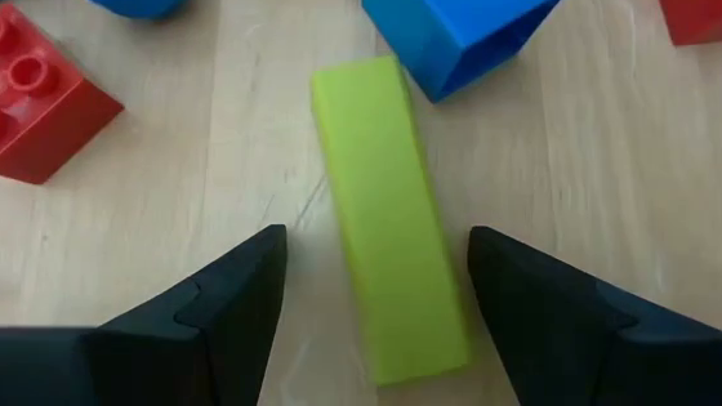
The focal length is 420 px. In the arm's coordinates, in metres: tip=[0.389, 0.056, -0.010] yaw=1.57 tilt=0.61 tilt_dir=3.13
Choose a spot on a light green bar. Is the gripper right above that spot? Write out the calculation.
Light green bar: pixel (391, 226)
Where the gripper would land: (380, 251)
Offset right in the image ≈ 0.002 m
Offset up in the image ≈ 0.004 m
Image right, in the arm's axes = (cos(yaw), sin(yaw)) = (cos(1.57), sin(1.57)) = (0.001, 1.000)
Image up, in the arm's axes = (-sin(yaw), cos(yaw)) = (-1.000, 0.001)
Move = offset right × image right + offset up × image up = 0.002 × (0.001, 1.000) + 0.004 × (-1.000, 0.001) = (-0.004, 0.002) m
Target = tip + move = (0.389, 0.056) + (-0.004, 0.002) = (0.385, 0.058) m
Distance to move = √((-0.004)² + 0.002²) = 0.004 m
Lined up (within 0.02 m)? 0.004 < 0.02, so yes
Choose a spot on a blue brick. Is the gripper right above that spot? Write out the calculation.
Blue brick: pixel (460, 0)
Where the gripper would land: (380, 251)
Offset right in the image ≈ 0.017 m
Offset up in the image ≈ 0.051 m
Image right, in the arm's axes = (cos(yaw), sin(yaw)) = (cos(1.57), sin(1.57)) = (0.001, 1.000)
Image up, in the arm's axes = (-sin(yaw), cos(yaw)) = (-1.000, 0.001)
Move = offset right × image right + offset up × image up = 0.017 × (0.001, 1.000) + 0.051 × (-1.000, 0.001) = (-0.051, 0.017) m
Target = tip + move = (0.389, 0.056) + (-0.051, 0.017) = (0.338, 0.073) m
Distance to move = √((-0.051)² + 0.017²) = 0.054 m
Lined up (within 0.02 m)? 0.054 ≥ 0.02, so no
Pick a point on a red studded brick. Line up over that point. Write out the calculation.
Red studded brick: pixel (14, 96)
Where the gripper would land: (380, 251)
Offset right in the image ≈ -0.087 m
Offset up in the image ≈ 0.035 m
Image right, in the arm's axes = (cos(yaw), sin(yaw)) = (cos(1.57), sin(1.57)) = (0.001, 1.000)
Image up, in the arm's axes = (-sin(yaw), cos(yaw)) = (-1.000, 0.001)
Move = offset right × image right + offset up × image up = -0.087 × (0.001, 1.000) + 0.035 × (-1.000, 0.001) = (-0.035, -0.087) m
Target = tip + move = (0.389, 0.056) + (-0.035, -0.087) = (0.354, -0.031) m
Distance to move = √((-0.035)² + (-0.087)²) = 0.094 m
Lined up before the move (within 0.02 m)? 0.094 ≥ 0.02, so no
